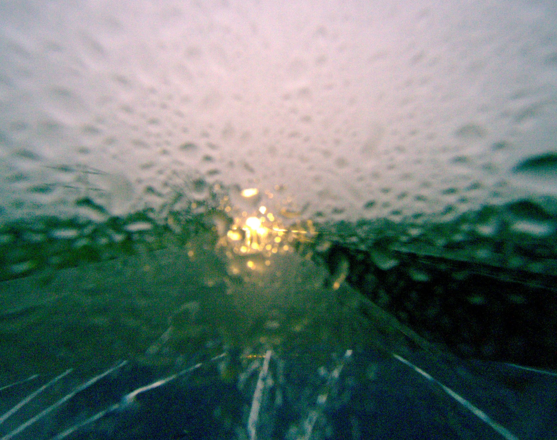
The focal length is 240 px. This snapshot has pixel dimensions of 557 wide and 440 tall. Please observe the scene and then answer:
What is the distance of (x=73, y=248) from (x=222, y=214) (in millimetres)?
35007

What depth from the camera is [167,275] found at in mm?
8986

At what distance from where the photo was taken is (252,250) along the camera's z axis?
18198mm

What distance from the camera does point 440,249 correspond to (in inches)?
189

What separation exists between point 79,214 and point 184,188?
27.0m

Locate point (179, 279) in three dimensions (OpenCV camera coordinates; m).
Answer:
(-3.49, 2.09, 8.15)

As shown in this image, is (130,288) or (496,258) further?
(130,288)

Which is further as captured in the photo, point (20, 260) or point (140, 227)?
point (140, 227)

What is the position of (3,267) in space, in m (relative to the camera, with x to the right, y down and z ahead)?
(-18.62, 3.24, 15.26)

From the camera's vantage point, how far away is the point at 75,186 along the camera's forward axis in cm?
5425

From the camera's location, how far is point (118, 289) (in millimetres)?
6932

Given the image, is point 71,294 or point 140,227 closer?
point 71,294

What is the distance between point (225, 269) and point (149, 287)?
329 cm

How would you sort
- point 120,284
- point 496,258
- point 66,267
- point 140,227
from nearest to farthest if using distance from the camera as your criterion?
point 496,258 → point 120,284 → point 66,267 → point 140,227

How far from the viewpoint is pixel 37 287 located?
25.1 ft

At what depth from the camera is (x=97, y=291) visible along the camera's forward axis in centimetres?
673

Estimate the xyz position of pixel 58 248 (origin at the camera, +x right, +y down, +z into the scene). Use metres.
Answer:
(-32.75, 4.27, 33.97)

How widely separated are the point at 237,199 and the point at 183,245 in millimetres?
38663

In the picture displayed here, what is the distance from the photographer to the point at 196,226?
55830mm

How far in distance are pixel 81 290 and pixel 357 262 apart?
10.3 meters

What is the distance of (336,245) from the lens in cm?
1234

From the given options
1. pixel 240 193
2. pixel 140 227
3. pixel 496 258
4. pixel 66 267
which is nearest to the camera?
pixel 496 258

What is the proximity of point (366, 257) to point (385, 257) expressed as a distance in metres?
0.56
